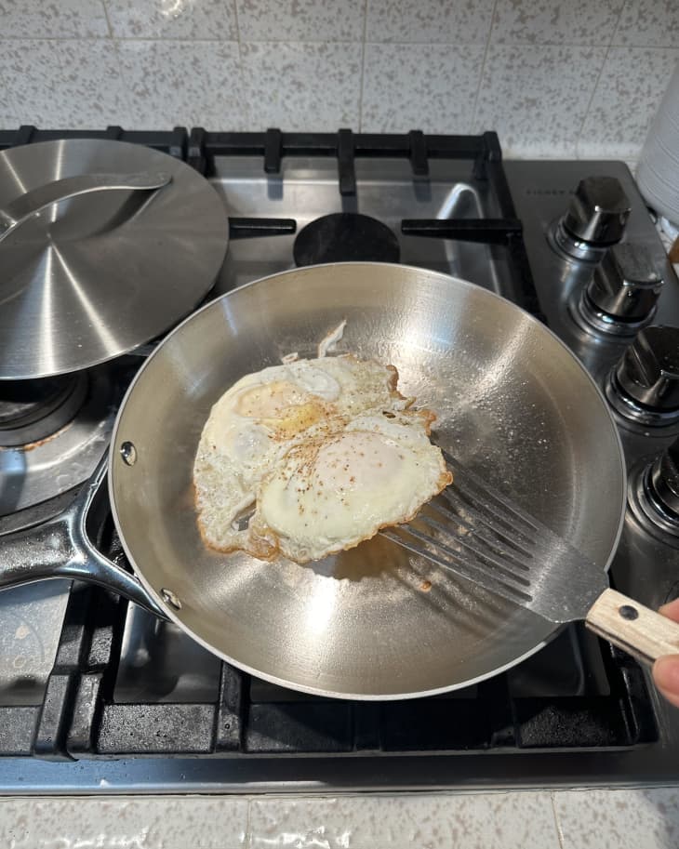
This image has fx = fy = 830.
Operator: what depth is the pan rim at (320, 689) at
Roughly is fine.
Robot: 41 cm
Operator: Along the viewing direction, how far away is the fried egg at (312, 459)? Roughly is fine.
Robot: 49 cm
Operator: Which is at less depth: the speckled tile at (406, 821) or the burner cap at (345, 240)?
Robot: the speckled tile
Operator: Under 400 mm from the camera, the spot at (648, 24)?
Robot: nope
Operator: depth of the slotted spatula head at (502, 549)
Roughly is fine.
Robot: 45 cm
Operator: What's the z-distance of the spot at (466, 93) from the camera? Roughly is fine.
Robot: 68 cm
